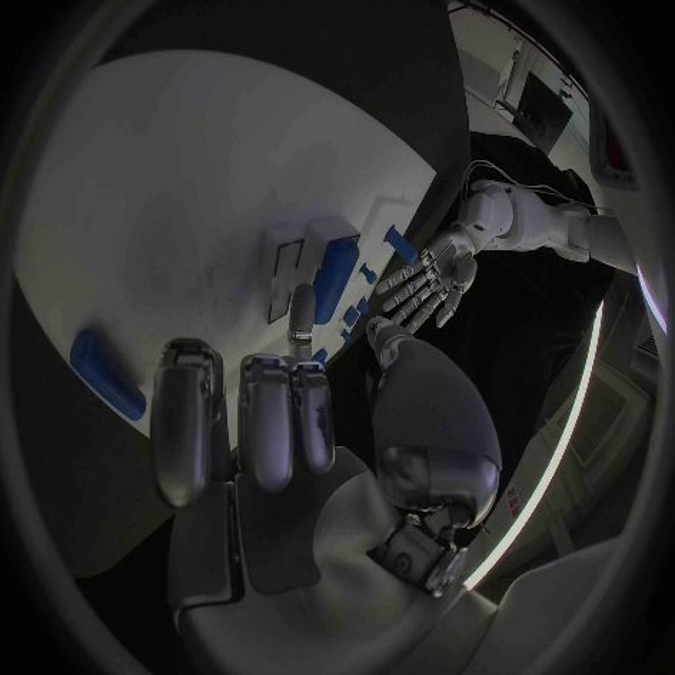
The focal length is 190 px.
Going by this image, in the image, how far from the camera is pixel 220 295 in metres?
0.09

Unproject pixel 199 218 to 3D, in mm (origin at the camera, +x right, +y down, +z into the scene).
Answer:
(-54, -38, 58)

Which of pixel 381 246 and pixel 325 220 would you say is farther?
pixel 381 246

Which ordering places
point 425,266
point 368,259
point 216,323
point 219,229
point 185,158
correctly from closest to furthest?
point 185,158 → point 219,229 → point 216,323 → point 368,259 → point 425,266

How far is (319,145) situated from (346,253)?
0.178ft

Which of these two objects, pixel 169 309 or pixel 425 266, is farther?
pixel 425 266

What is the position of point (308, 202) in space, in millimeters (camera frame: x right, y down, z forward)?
(-16, -61, 97)

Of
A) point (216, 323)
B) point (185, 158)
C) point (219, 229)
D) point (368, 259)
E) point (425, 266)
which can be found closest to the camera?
point (185, 158)

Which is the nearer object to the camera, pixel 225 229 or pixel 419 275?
pixel 225 229

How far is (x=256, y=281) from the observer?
4.26 inches

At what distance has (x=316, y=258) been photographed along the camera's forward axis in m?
0.12

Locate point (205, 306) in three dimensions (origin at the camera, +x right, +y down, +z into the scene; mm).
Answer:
(-71, -13, 88)

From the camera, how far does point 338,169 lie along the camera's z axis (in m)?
0.10

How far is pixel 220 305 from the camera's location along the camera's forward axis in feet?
0.32

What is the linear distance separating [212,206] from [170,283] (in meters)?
0.03

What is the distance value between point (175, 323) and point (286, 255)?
67mm

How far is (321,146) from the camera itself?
0.08 metres

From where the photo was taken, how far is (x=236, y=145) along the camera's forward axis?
50 millimetres

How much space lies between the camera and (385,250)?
247mm

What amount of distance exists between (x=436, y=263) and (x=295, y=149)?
0.31m

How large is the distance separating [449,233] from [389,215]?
0.19m

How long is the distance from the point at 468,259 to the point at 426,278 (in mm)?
80

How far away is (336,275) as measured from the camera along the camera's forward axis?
123mm
